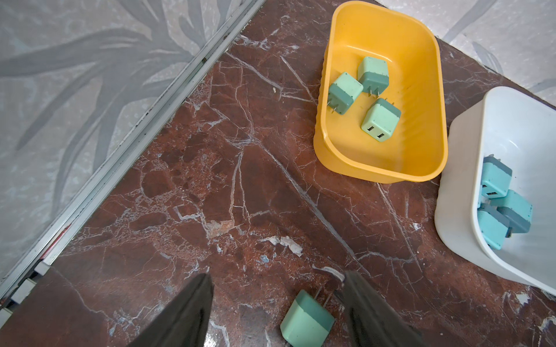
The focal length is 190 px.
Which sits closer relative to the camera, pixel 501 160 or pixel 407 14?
pixel 501 160

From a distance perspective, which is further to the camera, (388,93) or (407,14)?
(407,14)

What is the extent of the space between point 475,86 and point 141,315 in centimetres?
61.9

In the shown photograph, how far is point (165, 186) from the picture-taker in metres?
0.244

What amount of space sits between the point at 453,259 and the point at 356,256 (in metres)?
0.147

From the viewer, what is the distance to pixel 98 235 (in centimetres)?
22.0

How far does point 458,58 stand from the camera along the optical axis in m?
0.382

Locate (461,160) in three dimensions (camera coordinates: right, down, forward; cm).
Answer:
(25.6, -1.6, 27.0)

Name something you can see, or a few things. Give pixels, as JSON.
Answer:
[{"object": "aluminium rail", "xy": [120, 156]}]

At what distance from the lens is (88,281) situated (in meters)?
0.208

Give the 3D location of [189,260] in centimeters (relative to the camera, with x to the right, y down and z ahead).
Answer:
(-10.2, 9.6, 22.7)

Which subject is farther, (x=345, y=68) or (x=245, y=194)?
(x=345, y=68)

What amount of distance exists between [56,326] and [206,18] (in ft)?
1.418

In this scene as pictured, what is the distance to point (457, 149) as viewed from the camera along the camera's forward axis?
286 millimetres

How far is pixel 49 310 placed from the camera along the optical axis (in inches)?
7.79

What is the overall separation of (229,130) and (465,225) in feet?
1.026

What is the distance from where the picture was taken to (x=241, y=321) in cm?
21.8

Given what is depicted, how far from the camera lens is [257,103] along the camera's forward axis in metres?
0.292
